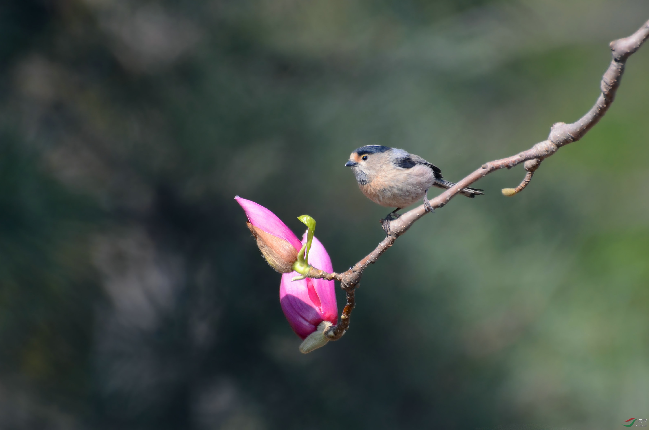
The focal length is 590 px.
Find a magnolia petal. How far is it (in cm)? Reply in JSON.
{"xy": [309, 295], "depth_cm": 40.7}
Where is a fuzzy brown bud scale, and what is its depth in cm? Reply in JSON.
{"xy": [274, 249], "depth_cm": 36.9}
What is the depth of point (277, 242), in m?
0.369
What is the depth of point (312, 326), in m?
0.401
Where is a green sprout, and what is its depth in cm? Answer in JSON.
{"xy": [305, 249], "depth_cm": 38.1}
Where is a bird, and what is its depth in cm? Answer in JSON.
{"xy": [396, 178], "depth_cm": 47.1}
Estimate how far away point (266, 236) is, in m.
0.366
